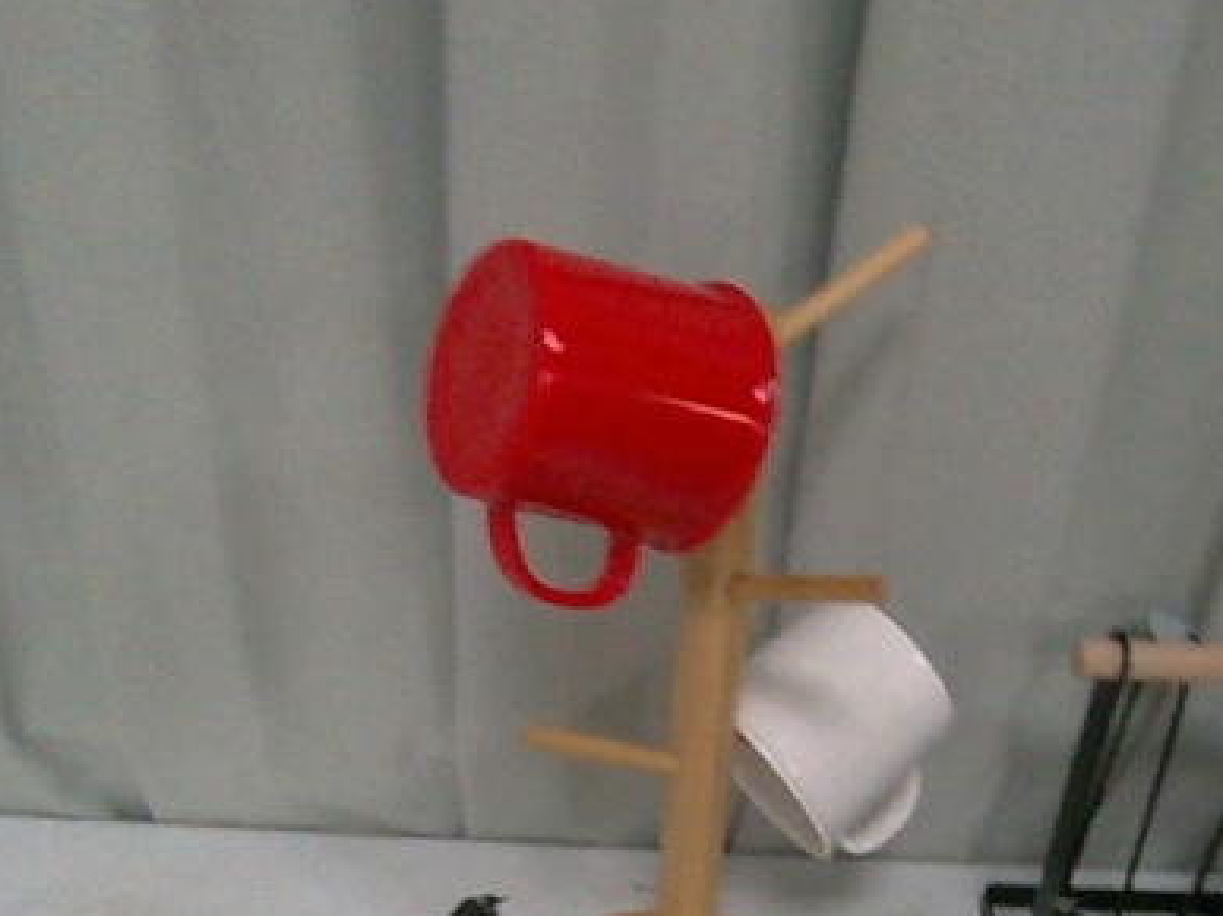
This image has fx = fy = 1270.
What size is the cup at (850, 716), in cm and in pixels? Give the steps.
Actual size ≈ 8.3 cm
Edges: (761, 807), (917, 650)
Apparent size = sqrt((917 - 761)^2 + (807 - 650)^2) = 221 px
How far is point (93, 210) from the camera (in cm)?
40.3
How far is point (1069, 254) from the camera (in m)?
0.400
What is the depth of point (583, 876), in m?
0.579
